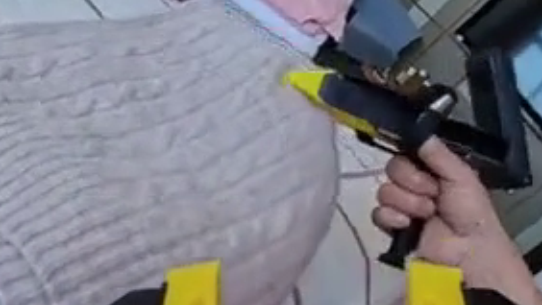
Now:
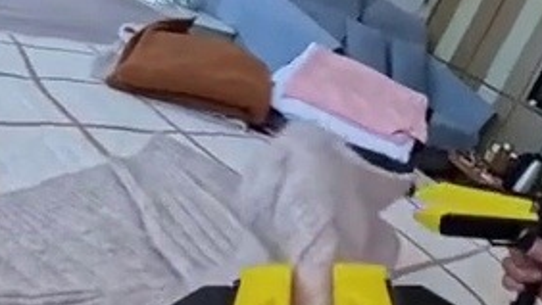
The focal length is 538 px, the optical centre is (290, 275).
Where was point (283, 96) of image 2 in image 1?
out of view
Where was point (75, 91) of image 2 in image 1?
out of view
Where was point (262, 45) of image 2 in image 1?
out of view
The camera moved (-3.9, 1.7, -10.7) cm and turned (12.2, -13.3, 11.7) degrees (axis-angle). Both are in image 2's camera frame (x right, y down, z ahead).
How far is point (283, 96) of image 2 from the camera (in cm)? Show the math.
Match in image 1: out of view, so can't triangulate
Estimated depth ≈ 105.3 cm
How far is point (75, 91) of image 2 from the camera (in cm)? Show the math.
Match in image 1: out of view, so can't triangulate
Estimated depth ≈ 83.3 cm
